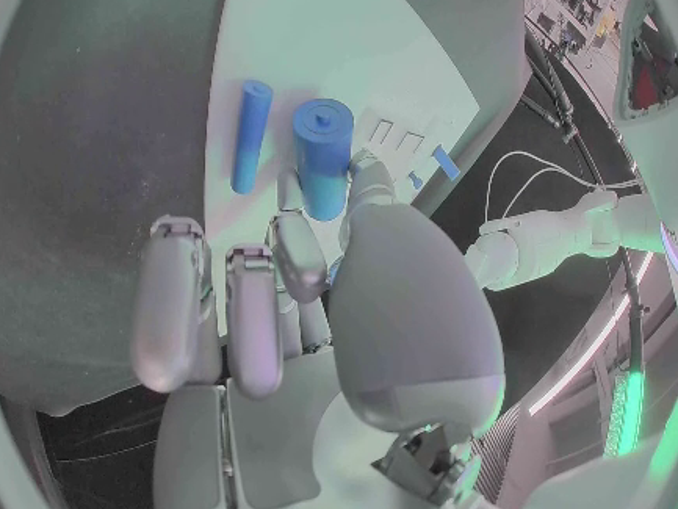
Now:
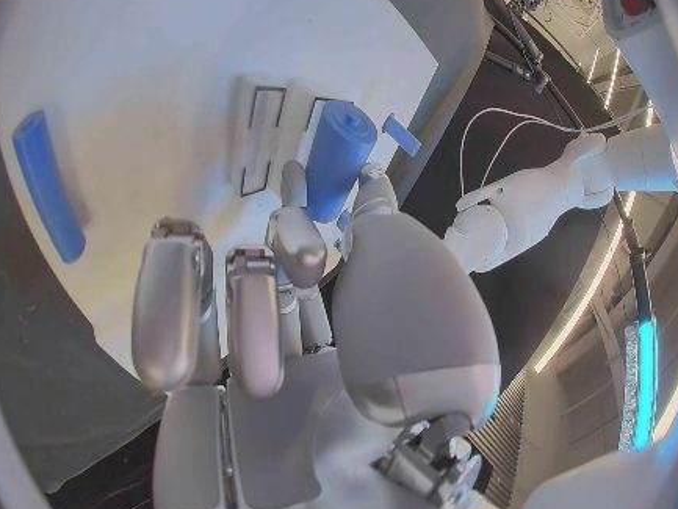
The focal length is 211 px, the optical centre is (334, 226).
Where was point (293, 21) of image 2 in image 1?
[402, 75]
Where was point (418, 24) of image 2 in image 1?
[470, 78]
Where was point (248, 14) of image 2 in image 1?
[382, 67]
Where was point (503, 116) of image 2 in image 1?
[529, 160]
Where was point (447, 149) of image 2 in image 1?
[478, 180]
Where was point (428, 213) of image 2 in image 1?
[451, 233]
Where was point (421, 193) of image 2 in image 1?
[447, 213]
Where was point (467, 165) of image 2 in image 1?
[493, 196]
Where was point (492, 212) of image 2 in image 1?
[508, 240]
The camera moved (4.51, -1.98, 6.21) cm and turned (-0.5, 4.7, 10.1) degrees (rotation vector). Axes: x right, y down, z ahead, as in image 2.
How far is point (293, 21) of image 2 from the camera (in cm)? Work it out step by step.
Same point in image 1: (402, 75)
Lens distortion: too large to triangulate
Estimated depth ≈ 8.8 cm
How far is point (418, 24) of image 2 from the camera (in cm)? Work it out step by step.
Same point in image 1: (470, 78)
Lens distortion: too large to triangulate
Estimated depth ≈ 16.9 cm
